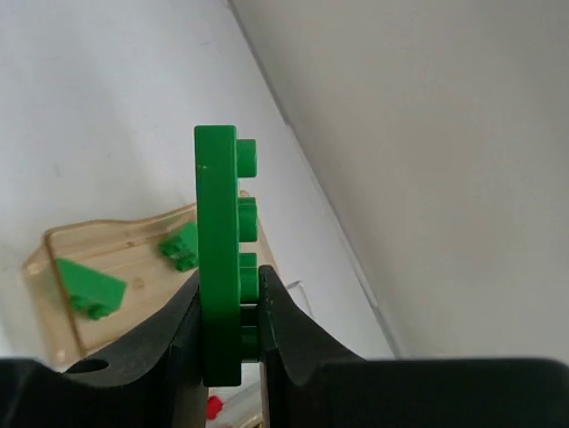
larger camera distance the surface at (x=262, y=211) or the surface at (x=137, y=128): The surface at (x=262, y=211)
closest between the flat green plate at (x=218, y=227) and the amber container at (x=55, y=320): The flat green plate
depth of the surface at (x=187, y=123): 427 mm
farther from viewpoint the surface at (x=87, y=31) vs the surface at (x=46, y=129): The surface at (x=87, y=31)
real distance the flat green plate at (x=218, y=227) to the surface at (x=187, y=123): 336 mm
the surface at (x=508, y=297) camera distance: 447 mm
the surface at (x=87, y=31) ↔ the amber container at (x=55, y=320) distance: 247 mm
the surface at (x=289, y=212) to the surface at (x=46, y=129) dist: 246 mm
